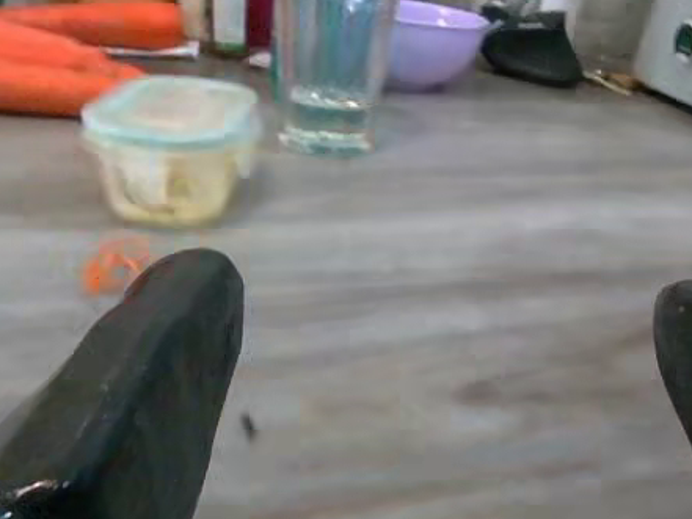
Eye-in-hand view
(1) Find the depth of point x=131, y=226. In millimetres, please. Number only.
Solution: 276
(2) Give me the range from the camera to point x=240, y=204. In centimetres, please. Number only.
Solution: 30.5
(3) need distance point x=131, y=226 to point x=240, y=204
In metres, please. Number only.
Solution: 0.051
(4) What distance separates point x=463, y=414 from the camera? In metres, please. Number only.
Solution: 0.187
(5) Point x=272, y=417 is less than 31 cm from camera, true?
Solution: yes
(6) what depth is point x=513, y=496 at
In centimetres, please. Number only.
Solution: 16.1
